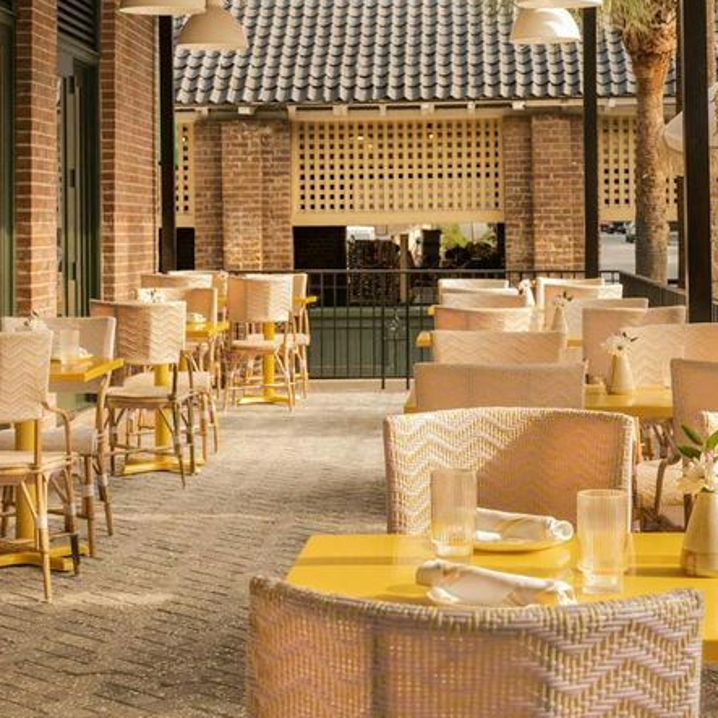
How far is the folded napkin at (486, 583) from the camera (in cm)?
272.7
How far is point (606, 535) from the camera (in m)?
2.840
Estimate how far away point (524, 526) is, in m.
3.258
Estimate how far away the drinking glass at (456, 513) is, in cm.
300.4
